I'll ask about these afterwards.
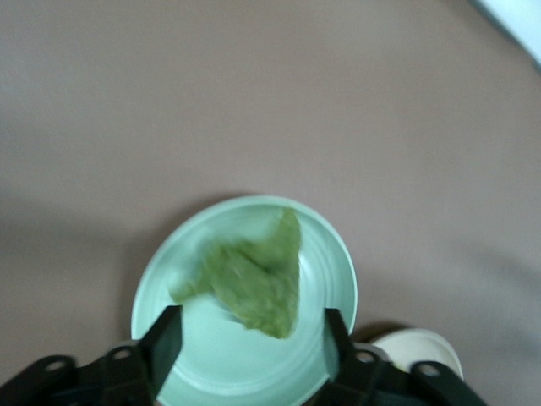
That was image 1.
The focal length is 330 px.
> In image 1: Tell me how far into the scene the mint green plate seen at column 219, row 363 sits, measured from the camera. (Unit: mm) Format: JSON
{"value_mm": 280}
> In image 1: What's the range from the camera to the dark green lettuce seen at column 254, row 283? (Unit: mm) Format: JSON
{"value_mm": 262}
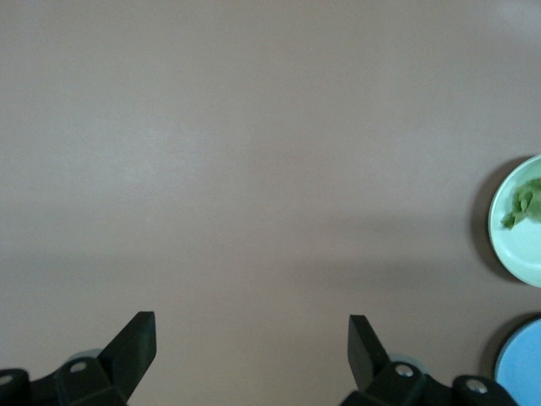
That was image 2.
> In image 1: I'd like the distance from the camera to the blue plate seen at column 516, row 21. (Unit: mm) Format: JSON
{"value_mm": 369}
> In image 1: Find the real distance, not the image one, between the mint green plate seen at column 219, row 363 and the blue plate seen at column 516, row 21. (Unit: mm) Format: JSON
{"value_mm": 479}
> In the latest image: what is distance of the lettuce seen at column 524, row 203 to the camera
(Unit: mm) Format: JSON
{"value_mm": 478}
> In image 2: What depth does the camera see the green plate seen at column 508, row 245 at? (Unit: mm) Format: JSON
{"value_mm": 480}
